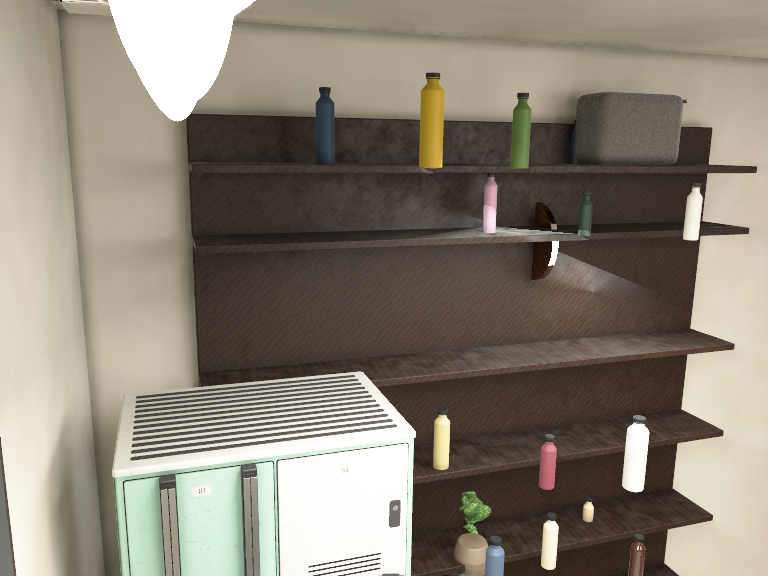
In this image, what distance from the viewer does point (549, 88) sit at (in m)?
2.151

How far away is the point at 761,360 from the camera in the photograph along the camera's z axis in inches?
105.93

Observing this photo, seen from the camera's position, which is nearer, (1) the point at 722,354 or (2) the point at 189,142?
(2) the point at 189,142

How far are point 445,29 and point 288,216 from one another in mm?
700

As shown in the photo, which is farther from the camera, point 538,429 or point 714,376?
point 714,376

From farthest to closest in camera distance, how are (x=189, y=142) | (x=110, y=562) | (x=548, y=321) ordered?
(x=548, y=321) → (x=110, y=562) → (x=189, y=142)

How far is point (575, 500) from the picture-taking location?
96.85 inches

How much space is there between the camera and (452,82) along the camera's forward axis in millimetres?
2044

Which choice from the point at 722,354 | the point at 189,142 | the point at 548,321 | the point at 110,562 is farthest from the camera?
the point at 722,354

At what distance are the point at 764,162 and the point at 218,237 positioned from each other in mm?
2029

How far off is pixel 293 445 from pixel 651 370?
1.675 metres

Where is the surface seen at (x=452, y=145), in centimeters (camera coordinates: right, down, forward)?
(20.9, -43.6, 202.7)

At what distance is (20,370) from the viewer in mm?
1048

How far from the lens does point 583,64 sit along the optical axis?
7.127 feet

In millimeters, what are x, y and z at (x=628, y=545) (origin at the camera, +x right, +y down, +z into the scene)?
(955, 1006, 2590)

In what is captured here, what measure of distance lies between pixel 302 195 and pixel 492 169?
1.792 ft

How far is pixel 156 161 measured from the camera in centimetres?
182.2

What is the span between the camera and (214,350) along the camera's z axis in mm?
1922

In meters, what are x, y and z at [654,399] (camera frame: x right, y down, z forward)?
(1.013, 0.418, 2.482)

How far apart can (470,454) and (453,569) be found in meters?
0.360

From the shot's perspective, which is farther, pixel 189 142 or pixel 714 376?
pixel 714 376

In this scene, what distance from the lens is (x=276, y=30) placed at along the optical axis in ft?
6.077

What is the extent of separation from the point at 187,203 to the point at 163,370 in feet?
1.621
